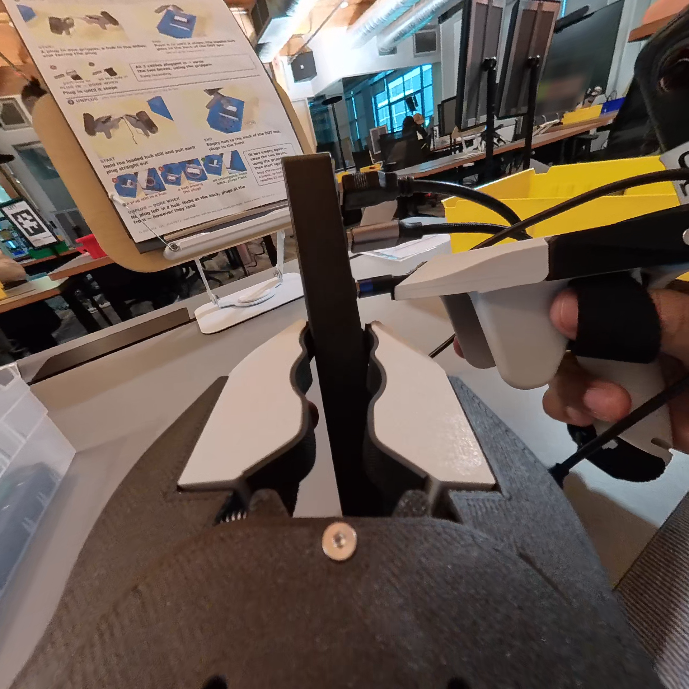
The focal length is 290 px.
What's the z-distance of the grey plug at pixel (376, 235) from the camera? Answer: 12.6 centimeters
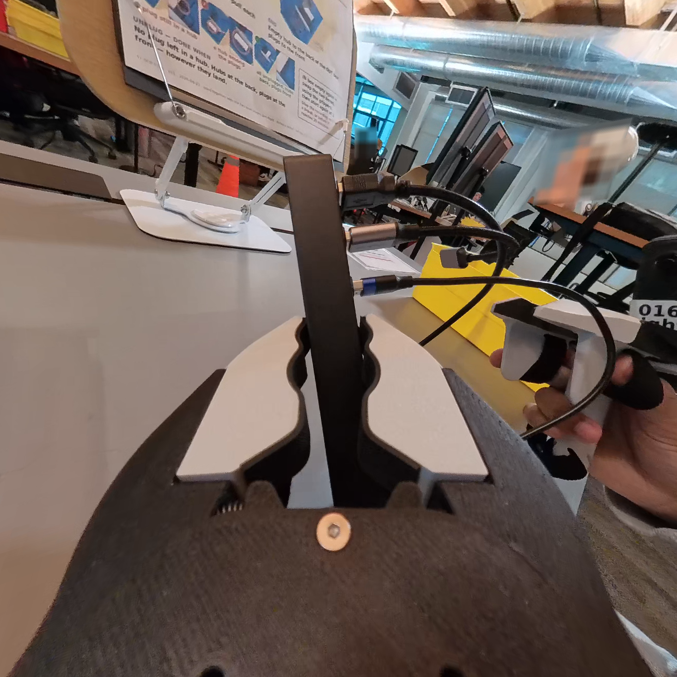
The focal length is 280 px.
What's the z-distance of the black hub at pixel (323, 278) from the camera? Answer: 11.9 centimeters
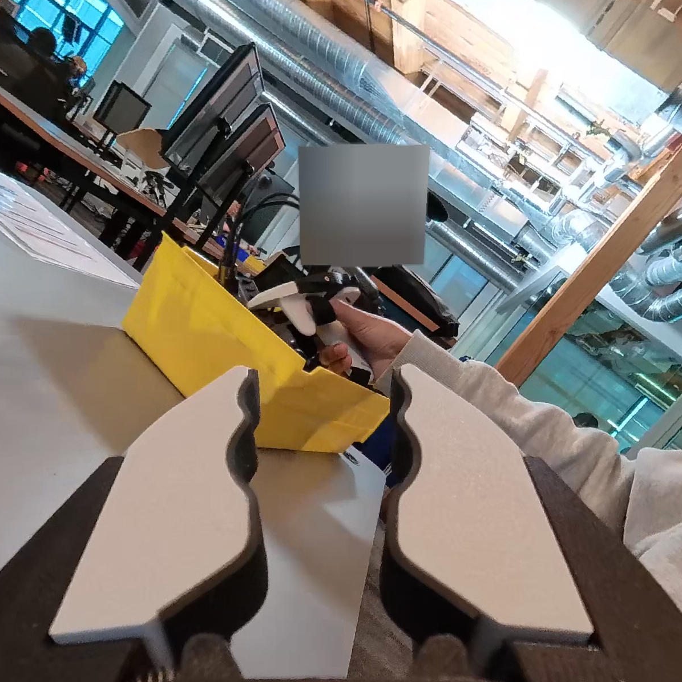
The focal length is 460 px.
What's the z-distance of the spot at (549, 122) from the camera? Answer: 396.0 centimeters
